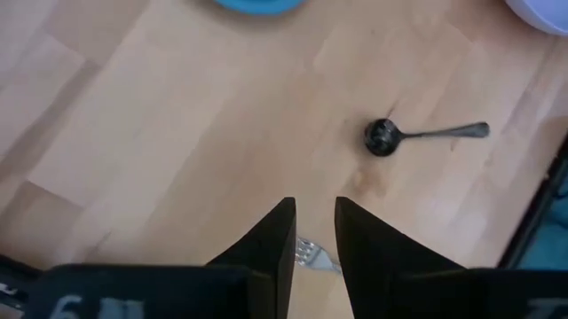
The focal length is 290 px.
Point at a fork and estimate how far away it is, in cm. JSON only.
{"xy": [312, 256], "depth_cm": 27.9}
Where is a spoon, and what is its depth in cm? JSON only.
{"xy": [385, 136], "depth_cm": 27.7}
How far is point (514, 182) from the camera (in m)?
0.350
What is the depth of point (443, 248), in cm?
32.5
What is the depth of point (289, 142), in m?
0.270
